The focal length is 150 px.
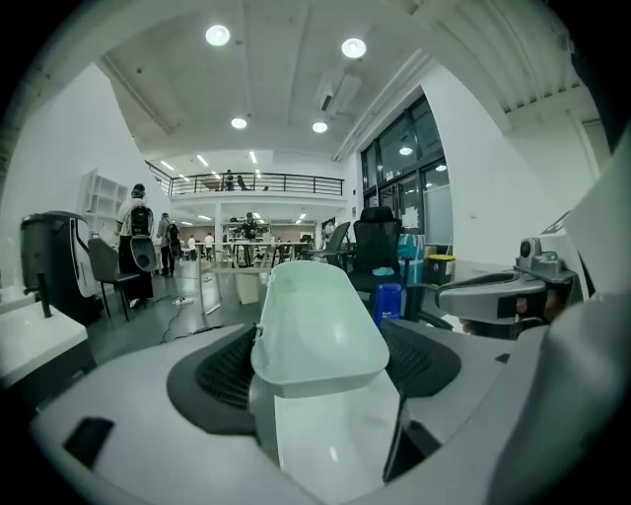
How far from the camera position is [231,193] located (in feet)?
14.852

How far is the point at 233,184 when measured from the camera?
491.1 centimetres

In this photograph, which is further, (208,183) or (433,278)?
(208,183)

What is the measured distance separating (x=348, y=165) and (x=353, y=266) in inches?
218.09

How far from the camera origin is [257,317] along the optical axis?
4.369 ft

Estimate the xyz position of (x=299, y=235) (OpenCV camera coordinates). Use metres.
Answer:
(-0.925, -0.840, 7.689)

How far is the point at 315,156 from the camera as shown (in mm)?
5617

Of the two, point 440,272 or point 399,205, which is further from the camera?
point 399,205

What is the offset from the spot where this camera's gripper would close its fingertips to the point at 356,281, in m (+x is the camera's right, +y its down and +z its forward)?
(0.307, 0.189, 1.043)

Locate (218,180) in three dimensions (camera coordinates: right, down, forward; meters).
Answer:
(-3.715, -2.657, 4.704)

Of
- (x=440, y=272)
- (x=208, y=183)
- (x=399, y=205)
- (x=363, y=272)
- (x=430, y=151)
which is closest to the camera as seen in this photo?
(x=363, y=272)

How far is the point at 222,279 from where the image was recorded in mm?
2562

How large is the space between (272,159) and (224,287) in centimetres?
517.1

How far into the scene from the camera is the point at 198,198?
4.210 metres

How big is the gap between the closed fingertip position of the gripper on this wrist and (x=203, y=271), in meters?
1.690

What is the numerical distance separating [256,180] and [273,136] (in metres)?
1.819

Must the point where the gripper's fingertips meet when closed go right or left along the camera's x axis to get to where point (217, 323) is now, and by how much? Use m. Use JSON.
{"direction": "left", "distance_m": 0.914}

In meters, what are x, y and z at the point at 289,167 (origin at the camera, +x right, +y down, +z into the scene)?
(-1.089, -3.331, 5.370)

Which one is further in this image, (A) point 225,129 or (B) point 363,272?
(A) point 225,129

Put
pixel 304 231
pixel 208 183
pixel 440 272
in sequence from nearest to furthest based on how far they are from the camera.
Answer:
pixel 440 272
pixel 208 183
pixel 304 231

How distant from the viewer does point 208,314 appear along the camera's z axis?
125.6 cm

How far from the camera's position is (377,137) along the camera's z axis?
4146 millimetres

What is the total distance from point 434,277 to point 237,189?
248.87 inches

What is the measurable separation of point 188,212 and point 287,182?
4.096m

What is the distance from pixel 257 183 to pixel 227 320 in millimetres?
5354

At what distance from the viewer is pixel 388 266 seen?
1.368 meters

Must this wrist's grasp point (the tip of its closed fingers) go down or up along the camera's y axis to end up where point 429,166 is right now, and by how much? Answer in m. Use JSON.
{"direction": "up", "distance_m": 1.975}
